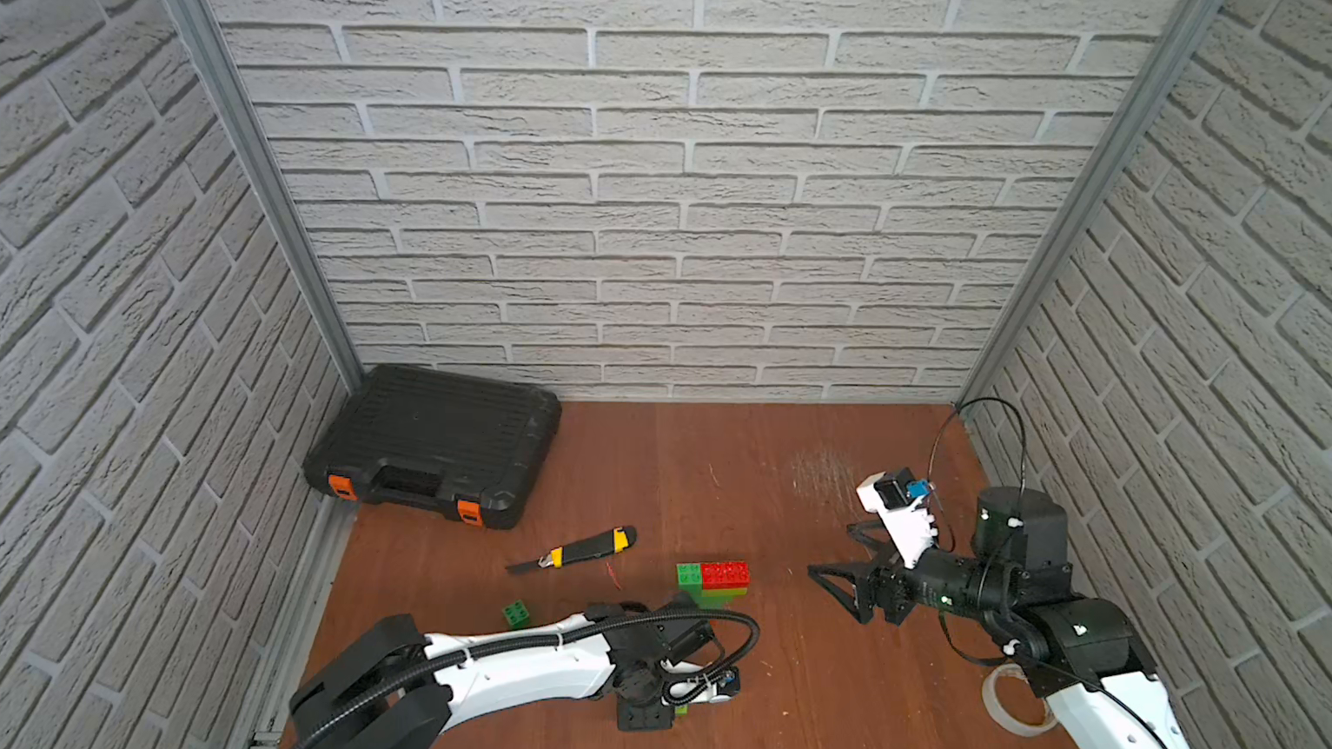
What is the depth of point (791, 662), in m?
0.908
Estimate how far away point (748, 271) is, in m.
1.062
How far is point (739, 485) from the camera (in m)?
1.105
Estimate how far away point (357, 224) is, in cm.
98.7
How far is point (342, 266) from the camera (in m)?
1.050
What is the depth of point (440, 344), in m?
1.172
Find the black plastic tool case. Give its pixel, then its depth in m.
(480, 451), 1.057 m
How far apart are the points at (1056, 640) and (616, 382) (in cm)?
89.4
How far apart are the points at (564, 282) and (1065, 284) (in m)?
0.809
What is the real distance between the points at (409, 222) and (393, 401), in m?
0.315
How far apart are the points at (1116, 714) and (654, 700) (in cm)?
44.2
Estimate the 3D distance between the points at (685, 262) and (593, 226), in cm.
16.4
